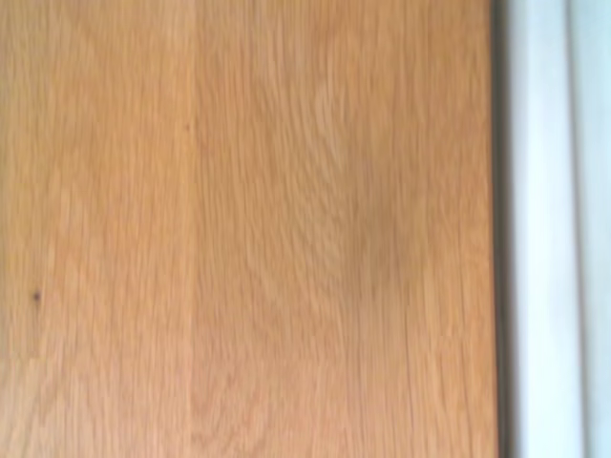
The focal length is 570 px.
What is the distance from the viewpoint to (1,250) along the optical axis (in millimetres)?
222
